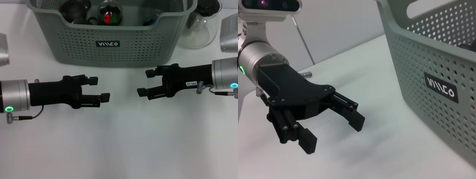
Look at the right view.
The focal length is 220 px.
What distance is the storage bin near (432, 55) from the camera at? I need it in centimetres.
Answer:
The storage bin near (432, 55) sits about 23.8 cm away.
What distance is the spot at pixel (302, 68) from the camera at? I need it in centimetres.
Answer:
The spot at pixel (302, 68) sits about 73.1 cm away.
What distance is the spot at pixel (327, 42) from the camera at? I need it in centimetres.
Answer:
The spot at pixel (327, 42) sits about 72.3 cm away.
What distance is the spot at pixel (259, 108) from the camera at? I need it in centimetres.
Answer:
The spot at pixel (259, 108) sits about 59.1 cm away.
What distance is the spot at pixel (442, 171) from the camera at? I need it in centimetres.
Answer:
The spot at pixel (442, 171) sits about 27.7 cm away.
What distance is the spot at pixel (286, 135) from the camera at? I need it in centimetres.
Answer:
The spot at pixel (286, 135) sits about 20.8 cm away.
